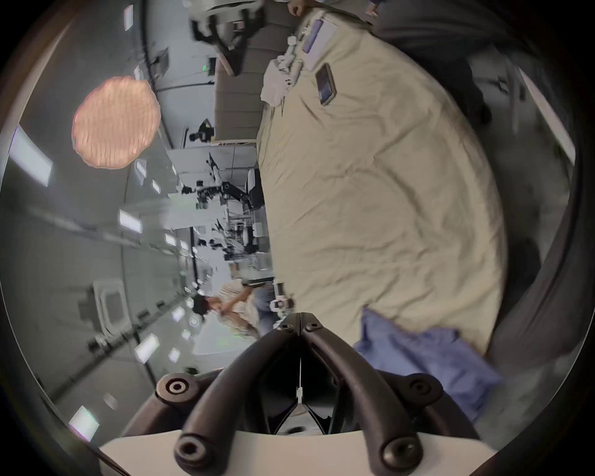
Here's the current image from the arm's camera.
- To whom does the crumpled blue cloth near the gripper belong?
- Cannot tell from the photo
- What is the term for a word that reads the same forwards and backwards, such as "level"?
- Such a word is called a palindrome.
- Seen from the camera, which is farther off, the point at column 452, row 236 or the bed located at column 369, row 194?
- Ranking the point at column 452, row 236 and the bed located at column 369, row 194 by depth, the farther comes out as the bed located at column 369, row 194.
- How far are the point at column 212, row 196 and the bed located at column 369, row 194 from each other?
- The distance from the point at column 212, row 196 to the bed located at column 369, row 194 is 294.9 centimetres.
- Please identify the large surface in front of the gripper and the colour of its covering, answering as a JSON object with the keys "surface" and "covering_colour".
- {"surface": "bed", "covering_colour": "beige"}
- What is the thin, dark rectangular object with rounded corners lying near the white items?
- It is a mobile phone.
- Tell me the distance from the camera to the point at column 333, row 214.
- The distance from the camera to the point at column 333, row 214 is 44.1 centimetres.
